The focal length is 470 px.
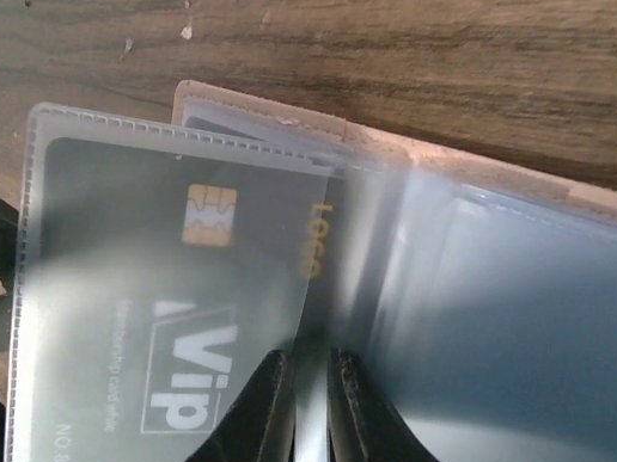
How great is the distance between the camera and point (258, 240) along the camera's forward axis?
3.41 inches

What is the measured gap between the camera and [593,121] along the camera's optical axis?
6.9cm

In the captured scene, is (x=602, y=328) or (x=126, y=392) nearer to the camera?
(x=602, y=328)

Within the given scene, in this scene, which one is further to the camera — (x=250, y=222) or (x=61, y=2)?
(x=61, y=2)

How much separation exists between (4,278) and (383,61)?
0.274ft

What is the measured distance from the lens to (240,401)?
72 mm

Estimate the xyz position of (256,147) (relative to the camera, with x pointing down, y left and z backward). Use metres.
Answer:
(-0.015, 0.009, -0.084)

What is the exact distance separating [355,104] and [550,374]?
6.0cm

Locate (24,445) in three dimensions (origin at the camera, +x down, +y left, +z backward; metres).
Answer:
(0.041, 0.054, -0.090)

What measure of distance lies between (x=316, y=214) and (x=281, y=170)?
11mm

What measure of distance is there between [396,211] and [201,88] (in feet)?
0.235

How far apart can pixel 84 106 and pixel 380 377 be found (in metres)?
0.150

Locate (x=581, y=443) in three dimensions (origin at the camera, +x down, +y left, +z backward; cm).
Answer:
(3.2, -4.1, -7.1)

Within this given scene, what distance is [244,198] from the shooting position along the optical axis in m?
0.083

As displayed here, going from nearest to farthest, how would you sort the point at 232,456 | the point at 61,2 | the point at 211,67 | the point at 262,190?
the point at 232,456 < the point at 262,190 < the point at 211,67 < the point at 61,2

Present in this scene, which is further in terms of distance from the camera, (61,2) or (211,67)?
(61,2)

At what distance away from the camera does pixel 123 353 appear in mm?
88

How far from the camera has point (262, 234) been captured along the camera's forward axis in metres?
0.087

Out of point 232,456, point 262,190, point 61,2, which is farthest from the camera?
point 61,2

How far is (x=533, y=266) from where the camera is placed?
0.239 ft

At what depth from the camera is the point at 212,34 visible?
0.123 meters

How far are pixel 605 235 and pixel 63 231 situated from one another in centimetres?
8.3

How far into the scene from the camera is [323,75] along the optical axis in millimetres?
100
